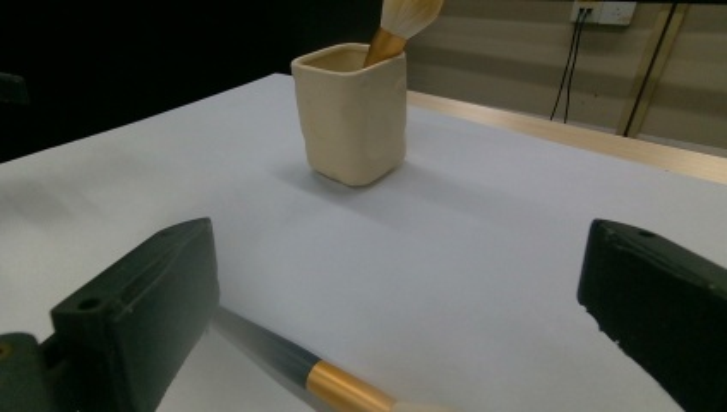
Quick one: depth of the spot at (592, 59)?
About 122.7 centimeters.
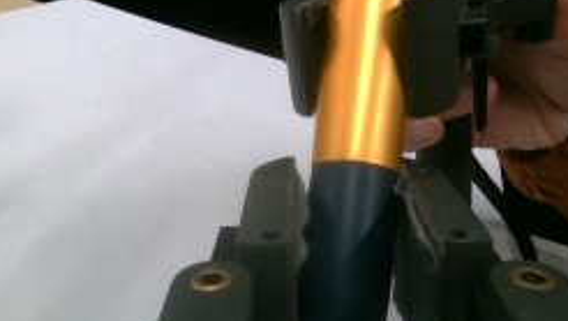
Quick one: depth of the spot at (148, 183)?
About 30.7 centimeters.
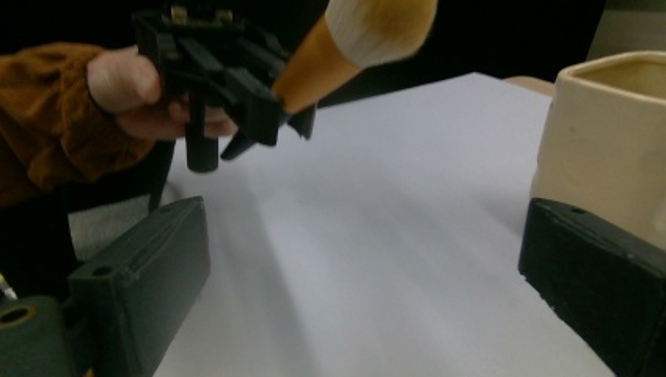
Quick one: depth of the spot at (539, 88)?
About 45.9 centimeters.
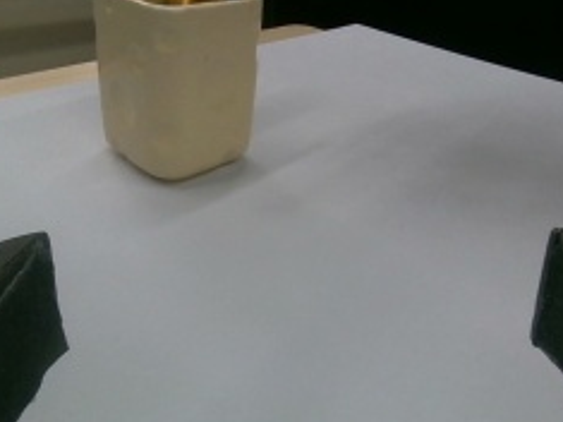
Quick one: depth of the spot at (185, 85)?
About 29.0 centimeters.
